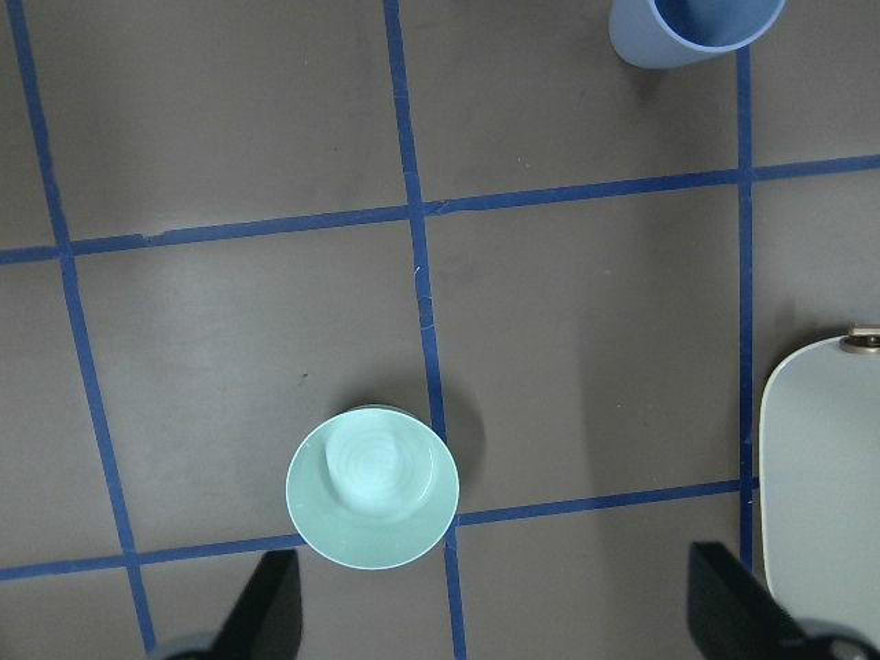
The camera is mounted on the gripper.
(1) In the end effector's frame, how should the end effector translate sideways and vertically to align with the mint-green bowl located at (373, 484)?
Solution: 6.6 cm left, then 8.8 cm down
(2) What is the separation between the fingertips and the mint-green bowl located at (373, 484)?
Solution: 33.2 cm
